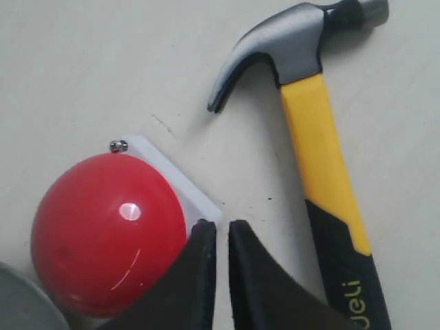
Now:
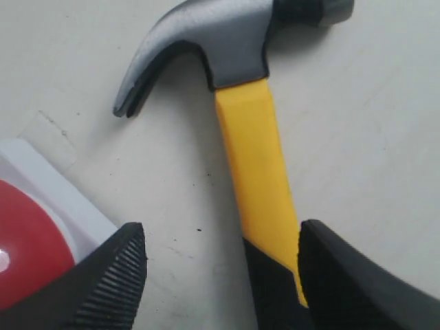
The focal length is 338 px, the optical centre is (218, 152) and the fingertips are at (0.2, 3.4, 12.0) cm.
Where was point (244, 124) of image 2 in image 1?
[304, 109]
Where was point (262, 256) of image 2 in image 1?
[321, 212]
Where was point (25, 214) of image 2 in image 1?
[151, 181]
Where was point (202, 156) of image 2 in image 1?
[271, 139]
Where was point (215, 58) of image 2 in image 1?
[280, 62]
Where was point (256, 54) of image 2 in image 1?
[312, 56]
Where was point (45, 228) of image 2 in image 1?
[164, 191]
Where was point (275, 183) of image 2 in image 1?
[330, 154]
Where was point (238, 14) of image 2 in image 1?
[297, 28]
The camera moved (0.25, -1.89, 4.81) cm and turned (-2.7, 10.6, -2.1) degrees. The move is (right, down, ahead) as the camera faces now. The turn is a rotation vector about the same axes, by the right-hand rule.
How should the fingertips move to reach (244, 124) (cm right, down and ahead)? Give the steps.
Same point in image 1: (304, 109)
Lens distortion: small
Without the rotation = (304, 109) rotated by (2.7, -10.6, 2.1) degrees = (242, 96)
Parallax in y = 96 - 124 = -28 px
Pixels from centre = 96 - 152 = -56 px
Depth = (focal length × move down - pixels from centre × move ahead) / parallax = (338 × (-1.89) - (-56) × 4.81) / (-28) = (-638.82 - (-269.36)) / (-28) = -369.46 / (-28) = 13.2 cm
Right of the camera = (x - centre x) × depth / focal length = (244 - 218) × 13.2 / 338 = 1.0 cm
Down from the camera = (y - centre y) × depth / focal length = (124 - 152) × 13.2 / 338 = -1.1 cm
From the fingertips = (right, down, depth) - fingertips = (1.0, -1.1, 13.2) - (0.2, 3.4, 12.0) = (0.8, -4.5, 1.2) cm
Between the fingers? no
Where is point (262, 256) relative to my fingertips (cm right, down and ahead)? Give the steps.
Same point in image 1: (321, 212)
Lens distortion: small
Without the rotation = (321, 212) rotated by (2.7, -10.6, 2.1) degrees = (253, 196)
Parallax in y = 196 - 256 = -60 px
Pixels from centre = 196 - 152 = 44 px
Depth = (focal length × move down - pixels from centre × move ahead) / parallax = (338 × (-1.89) - 44 × 4.81) / (-60) = (-638.82 - 211.64) / (-60) = -850.46 / (-60) = 14.2 cm
Right of the camera = (x - centre x) × depth / focal length = (262 - 218) × 14.2 / 338 = 1.8 cm
Down from the camera = (y - centre y) × depth / focal length = (256 - 152) × 14.2 / 338 = 4.4 cm
From the fingertips = (right, down, depth) - fingertips = (1.8, 4.4, 14.2) - (0.2, 3.4, 12.0) = (1.6, 1.0, 2.2) cm
Between the fingers? no
